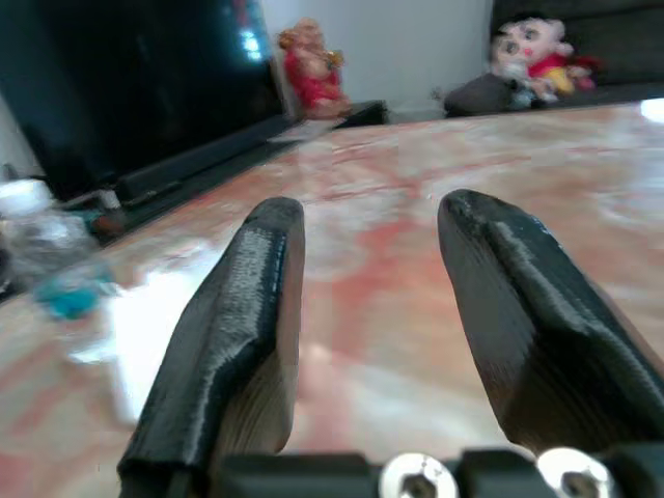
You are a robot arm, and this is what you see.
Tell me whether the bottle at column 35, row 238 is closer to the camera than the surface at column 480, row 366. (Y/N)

N

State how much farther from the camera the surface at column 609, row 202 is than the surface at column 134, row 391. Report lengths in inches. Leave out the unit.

4.1

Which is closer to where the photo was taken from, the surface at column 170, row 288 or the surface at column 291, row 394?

surface at column 291, row 394

